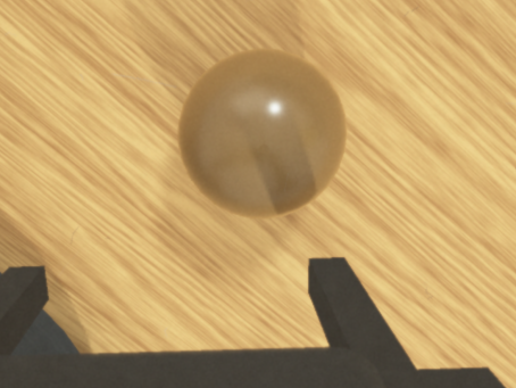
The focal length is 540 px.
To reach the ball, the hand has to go right.
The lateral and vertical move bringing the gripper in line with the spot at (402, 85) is 8.3 cm right and 5.5 cm up.
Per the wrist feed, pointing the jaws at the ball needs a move up.
